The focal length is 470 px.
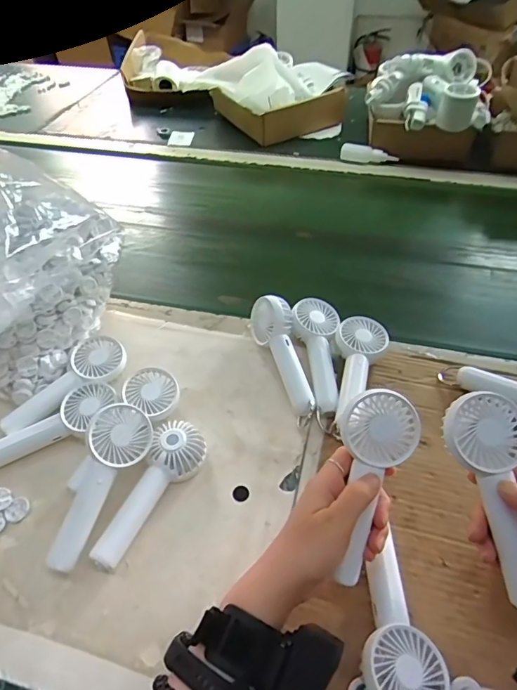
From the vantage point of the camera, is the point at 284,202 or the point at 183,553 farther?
the point at 284,202

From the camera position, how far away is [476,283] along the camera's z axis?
0.63m

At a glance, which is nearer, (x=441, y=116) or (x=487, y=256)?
(x=487, y=256)

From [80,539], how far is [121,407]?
11.6 cm

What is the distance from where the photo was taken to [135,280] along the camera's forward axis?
2.271 ft

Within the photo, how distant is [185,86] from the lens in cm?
99.2

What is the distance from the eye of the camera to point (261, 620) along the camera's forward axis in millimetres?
305

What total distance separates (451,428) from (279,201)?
2.200 ft

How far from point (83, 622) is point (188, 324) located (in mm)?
334

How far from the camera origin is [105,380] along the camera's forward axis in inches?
19.77

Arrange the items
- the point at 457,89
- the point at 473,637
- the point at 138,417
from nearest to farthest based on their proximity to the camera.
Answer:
the point at 473,637, the point at 138,417, the point at 457,89

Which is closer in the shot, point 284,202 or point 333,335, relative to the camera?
point 333,335

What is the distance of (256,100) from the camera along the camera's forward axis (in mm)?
854

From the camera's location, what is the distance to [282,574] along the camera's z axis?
307mm

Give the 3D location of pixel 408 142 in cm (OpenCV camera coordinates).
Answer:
(26.3, -35.5, 81.7)

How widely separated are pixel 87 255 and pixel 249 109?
52.0 cm

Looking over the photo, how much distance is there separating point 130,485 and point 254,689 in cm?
19.7

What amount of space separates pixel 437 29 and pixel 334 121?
163.4 centimetres

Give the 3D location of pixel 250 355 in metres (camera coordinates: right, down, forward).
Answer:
(-0.009, 0.012, 0.547)

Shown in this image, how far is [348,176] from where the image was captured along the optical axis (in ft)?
2.76

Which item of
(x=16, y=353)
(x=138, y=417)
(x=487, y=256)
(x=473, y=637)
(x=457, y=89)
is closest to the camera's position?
(x=473, y=637)

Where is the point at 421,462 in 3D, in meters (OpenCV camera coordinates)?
(0.157, 0.113, 0.448)

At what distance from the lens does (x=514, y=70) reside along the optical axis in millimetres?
832
